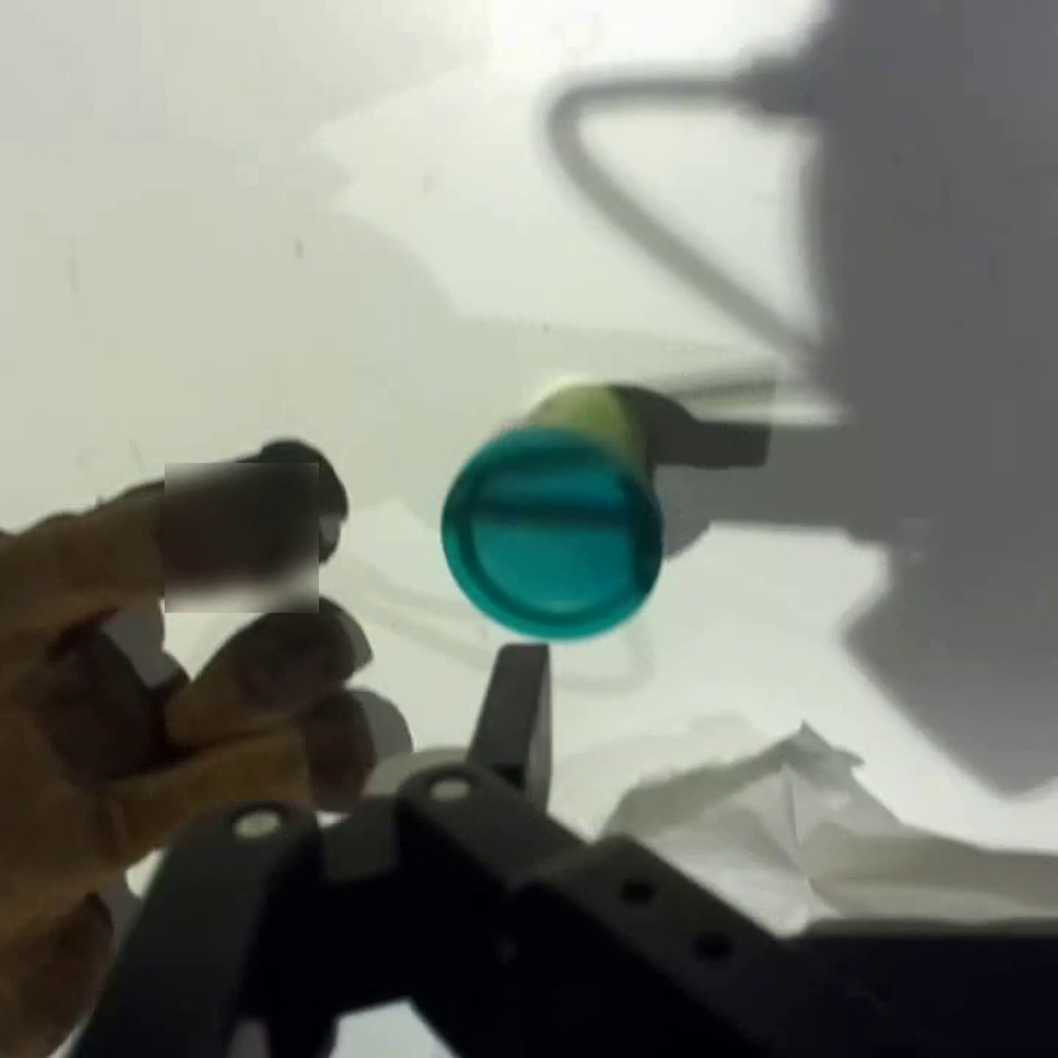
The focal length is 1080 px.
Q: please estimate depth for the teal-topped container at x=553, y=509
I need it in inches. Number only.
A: 9.6
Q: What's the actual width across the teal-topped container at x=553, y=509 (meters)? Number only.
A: 0.049
